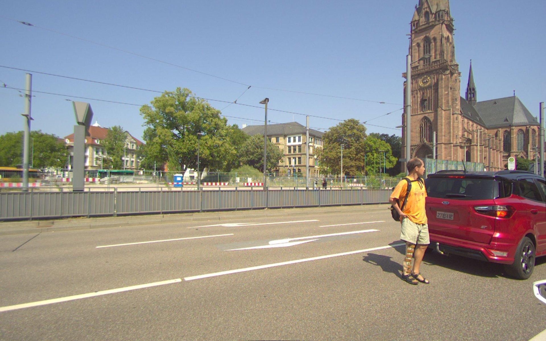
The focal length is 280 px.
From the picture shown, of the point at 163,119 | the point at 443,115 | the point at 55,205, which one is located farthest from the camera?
the point at 443,115

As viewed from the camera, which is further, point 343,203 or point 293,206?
point 343,203

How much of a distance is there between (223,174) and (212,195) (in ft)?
219

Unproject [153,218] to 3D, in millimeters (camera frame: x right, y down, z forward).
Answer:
(-4001, 1452, 9251)

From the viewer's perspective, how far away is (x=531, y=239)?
14.9ft

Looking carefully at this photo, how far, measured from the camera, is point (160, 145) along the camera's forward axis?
6009 cm

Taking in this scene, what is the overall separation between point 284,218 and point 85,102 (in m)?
7.58

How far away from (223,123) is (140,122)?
18.8 meters

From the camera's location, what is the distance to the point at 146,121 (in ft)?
198

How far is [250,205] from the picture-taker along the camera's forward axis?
1166 cm

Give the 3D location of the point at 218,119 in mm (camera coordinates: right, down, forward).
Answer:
(-13211, -11772, 64924)

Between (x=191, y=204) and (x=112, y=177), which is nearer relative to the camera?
(x=191, y=204)

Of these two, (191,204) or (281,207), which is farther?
(281,207)

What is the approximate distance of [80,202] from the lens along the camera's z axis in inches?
344

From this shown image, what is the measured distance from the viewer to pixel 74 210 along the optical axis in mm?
8689

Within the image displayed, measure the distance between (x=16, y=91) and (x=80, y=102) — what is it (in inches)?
442

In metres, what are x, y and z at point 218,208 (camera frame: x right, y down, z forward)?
(-2.29, 1.38, 11.29)

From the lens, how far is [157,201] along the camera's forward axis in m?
9.88

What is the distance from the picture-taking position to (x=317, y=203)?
1350 centimetres

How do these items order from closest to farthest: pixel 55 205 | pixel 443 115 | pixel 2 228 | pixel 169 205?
pixel 2 228 < pixel 55 205 < pixel 169 205 < pixel 443 115

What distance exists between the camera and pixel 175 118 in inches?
2512

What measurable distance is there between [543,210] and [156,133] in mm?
67277

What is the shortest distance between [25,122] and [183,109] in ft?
171
